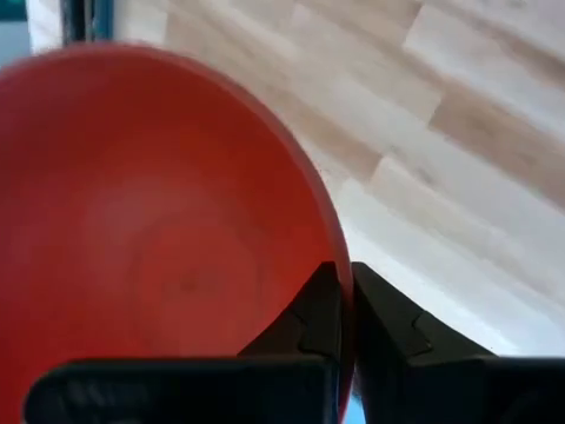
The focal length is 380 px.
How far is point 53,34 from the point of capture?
551 millimetres

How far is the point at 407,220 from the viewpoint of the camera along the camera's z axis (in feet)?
1.17

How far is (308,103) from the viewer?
0.36 meters

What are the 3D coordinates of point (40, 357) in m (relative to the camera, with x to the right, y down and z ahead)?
(-0.089, 0.054, 0.147)

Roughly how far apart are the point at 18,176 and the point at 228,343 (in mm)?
92

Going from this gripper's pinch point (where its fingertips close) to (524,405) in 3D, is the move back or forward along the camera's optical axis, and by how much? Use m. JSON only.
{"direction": "back", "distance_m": 0.073}

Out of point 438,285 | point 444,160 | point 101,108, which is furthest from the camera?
point 438,285

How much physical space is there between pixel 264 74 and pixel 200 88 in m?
0.29

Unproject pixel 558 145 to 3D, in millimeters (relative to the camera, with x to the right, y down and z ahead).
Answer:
(197, -48, 255)

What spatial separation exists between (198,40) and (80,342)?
0.35 m

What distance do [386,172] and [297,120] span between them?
4.08 inches

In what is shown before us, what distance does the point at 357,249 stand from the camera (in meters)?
0.41

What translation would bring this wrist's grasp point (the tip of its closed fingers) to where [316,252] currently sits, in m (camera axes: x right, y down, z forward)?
(-0.009, -0.007, 0.011)

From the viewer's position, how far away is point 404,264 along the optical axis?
378mm

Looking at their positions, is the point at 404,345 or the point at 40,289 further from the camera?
the point at 40,289

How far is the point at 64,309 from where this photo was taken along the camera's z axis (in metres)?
0.15

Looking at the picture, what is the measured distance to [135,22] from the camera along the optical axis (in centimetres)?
45.9

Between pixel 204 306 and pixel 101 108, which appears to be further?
pixel 204 306

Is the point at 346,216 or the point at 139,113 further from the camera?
the point at 346,216

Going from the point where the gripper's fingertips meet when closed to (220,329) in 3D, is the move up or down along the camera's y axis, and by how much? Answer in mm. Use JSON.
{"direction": "down", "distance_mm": 24}

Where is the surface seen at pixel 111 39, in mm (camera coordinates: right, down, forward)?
(-214, -216, 496)

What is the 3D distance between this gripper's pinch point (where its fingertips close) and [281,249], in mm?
31

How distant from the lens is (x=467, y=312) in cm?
35.8

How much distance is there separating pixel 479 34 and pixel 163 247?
0.834 ft

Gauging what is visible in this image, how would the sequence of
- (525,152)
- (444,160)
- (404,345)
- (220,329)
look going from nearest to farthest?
(404,345), (220,329), (525,152), (444,160)

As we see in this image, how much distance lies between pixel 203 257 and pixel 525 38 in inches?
9.97

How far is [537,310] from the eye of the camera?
1.035ft
